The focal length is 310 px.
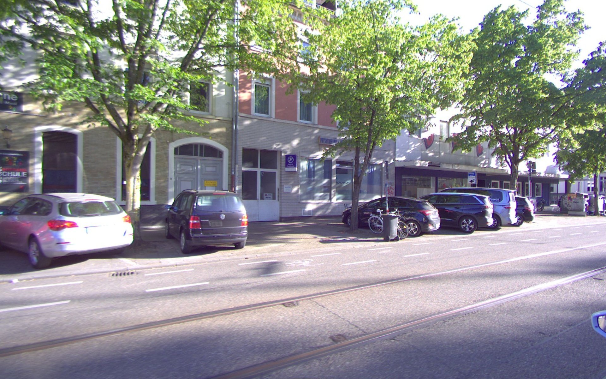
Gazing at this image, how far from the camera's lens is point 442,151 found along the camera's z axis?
74.7 feet

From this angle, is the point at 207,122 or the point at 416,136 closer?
the point at 207,122

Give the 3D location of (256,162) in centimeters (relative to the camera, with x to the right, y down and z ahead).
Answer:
(-250, -145, 1589)

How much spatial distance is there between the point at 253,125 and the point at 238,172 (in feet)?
7.82

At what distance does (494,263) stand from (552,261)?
4.95 feet

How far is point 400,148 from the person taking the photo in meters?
20.6

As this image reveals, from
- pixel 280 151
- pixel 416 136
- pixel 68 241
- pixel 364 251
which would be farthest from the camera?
pixel 416 136

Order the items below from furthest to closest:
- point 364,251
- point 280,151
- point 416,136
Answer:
point 416,136 → point 280,151 → point 364,251

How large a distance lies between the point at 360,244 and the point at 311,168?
7.91 meters

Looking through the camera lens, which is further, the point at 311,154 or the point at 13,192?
the point at 311,154

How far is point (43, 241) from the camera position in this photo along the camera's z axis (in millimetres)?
6309

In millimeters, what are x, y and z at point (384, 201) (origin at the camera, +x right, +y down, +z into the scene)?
(2952, 350, 11619)

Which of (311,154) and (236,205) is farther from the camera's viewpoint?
(311,154)

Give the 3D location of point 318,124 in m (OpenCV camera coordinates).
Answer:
(0.73, -3.55, 17.20)

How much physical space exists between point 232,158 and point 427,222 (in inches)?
354

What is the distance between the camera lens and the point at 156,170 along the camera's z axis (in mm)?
13112

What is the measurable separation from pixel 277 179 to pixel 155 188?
5.83m

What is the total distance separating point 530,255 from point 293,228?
8219mm

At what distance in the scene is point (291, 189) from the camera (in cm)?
1647

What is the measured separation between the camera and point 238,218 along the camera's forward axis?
27.5ft

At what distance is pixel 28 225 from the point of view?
6611 millimetres

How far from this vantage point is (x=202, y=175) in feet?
46.8

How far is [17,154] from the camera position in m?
10.9
